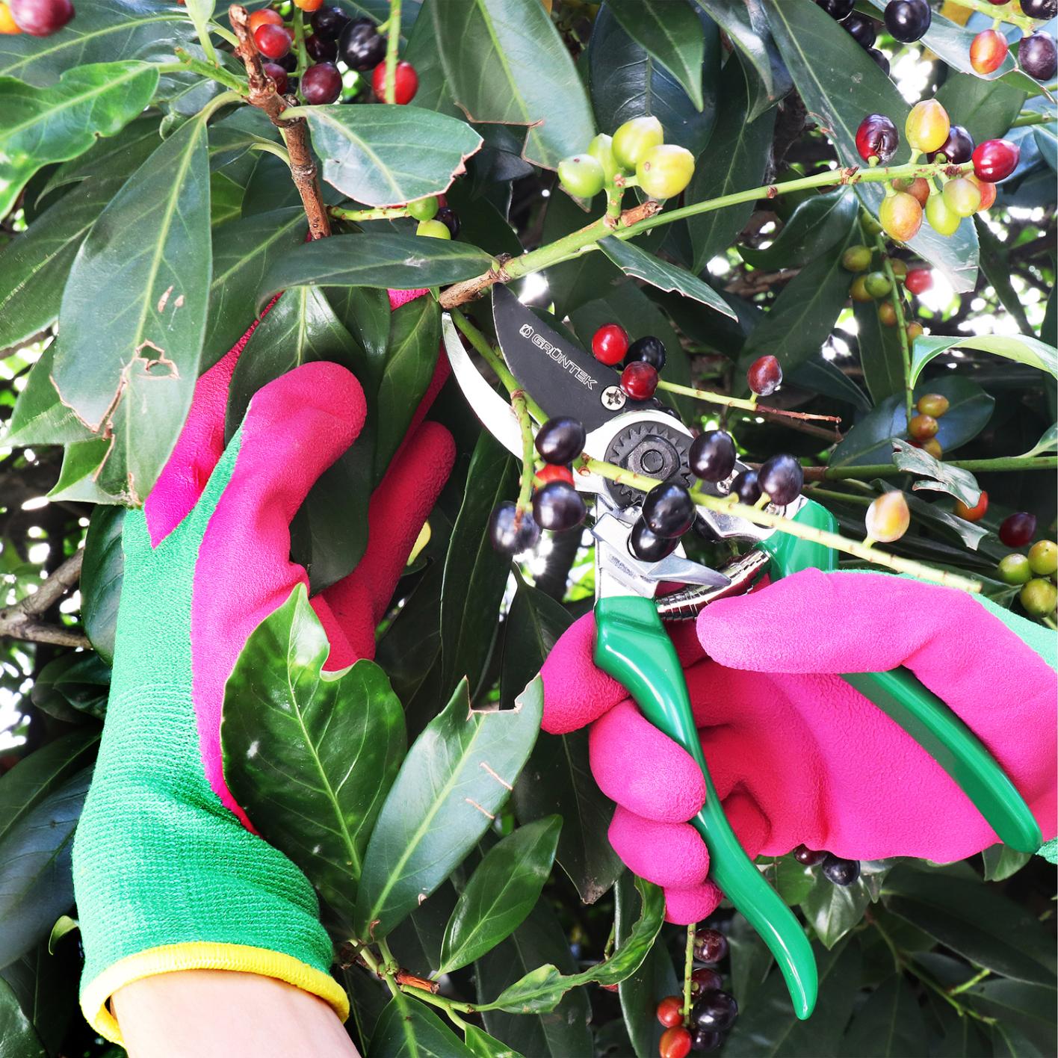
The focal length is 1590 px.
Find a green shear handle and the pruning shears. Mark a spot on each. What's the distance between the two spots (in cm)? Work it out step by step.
Green shear handle: pixel (671, 713), depth ≈ 44.5 cm
Pruning shears: pixel (643, 608), depth ≈ 45.0 cm
Difference across the image ≈ 3.0 cm
Depth difference = 45.0 − 44.5 = 0.5 cm
Total distance = √(difference across the image² + depth difference²) = √(3.0² + 0.5²) = 3.0 cm
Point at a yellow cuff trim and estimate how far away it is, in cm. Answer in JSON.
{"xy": [203, 961], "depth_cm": 39.0}
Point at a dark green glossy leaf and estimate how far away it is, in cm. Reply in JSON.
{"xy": [139, 312], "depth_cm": 41.1}
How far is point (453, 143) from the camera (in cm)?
40.7
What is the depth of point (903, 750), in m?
0.471
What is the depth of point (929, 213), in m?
0.449
